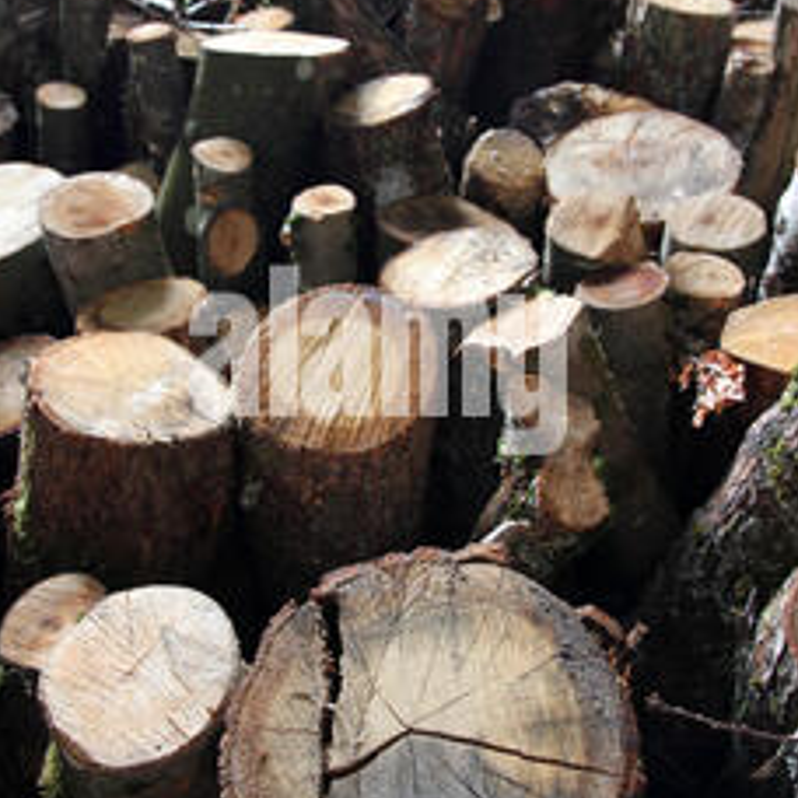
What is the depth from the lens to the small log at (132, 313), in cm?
267.0
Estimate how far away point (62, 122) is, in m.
3.424
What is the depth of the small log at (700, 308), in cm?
260.2
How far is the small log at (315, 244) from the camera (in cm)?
282.0
